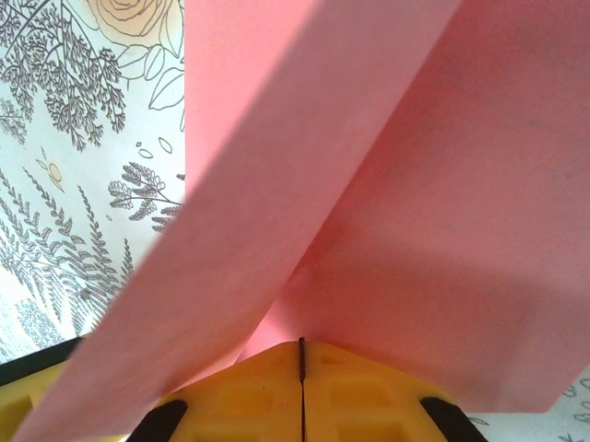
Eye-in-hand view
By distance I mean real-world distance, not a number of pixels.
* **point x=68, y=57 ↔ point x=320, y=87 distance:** 8.9 cm
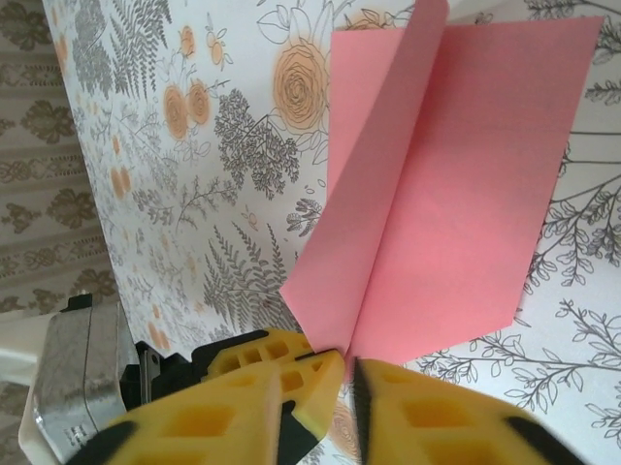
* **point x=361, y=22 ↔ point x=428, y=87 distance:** 4.0 cm
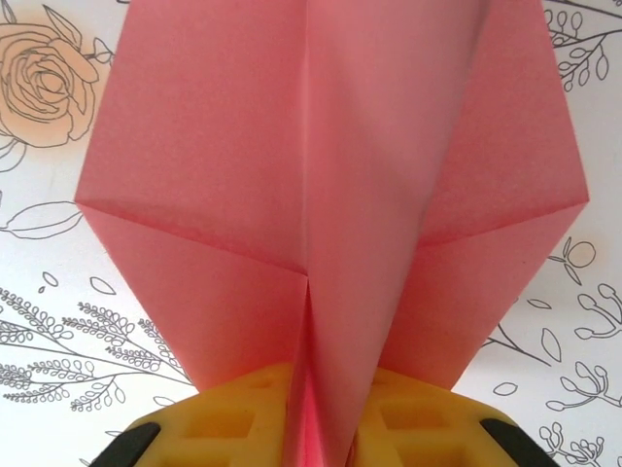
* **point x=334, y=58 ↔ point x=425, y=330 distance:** 6.2 cm
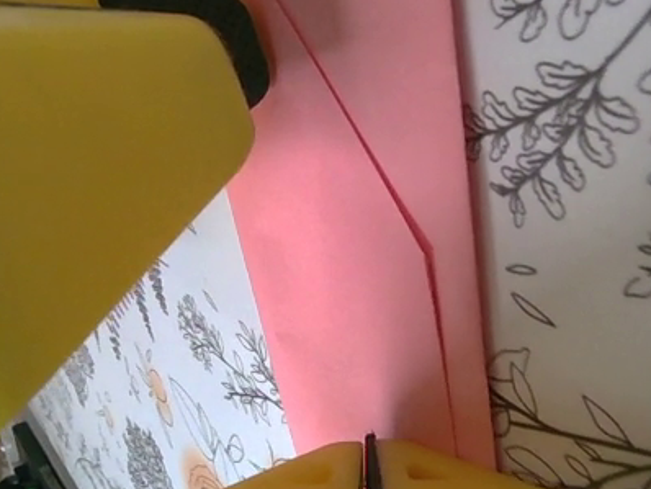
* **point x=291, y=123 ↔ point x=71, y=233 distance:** 4.4 cm
